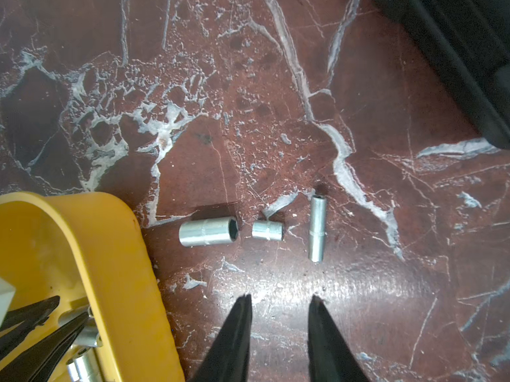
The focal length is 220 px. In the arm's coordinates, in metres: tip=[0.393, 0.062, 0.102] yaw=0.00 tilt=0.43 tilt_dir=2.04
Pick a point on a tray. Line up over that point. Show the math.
Tray: at (120, 260)
Spot straight below the gripper: (301, 237)
Error right in the image ≈ -0.141 m
Error up in the image ≈ -0.017 m
Image right, in the arm's axes = (cos(yaw), sin(yaw)) = (cos(0.00), sin(0.00)) = (1.000, 0.000)
Image up, in the arm's axes = (-sin(yaw), cos(yaw)) = (0.000, 1.000)
Move = error right × image right + error up × image up = -0.141 × (1.000, 0.000) + (-0.017) × (0.000, 1.000) = (-0.141, -0.017) m
Target = tip + move = (0.393, 0.062) + (-0.141, -0.017) = (0.252, 0.045) m
Distance to move = √((-0.141)² + (-0.017)²) = 0.142 m
Lined up to begin with (within 0.02 m)? 0.142 ≥ 0.02, so no
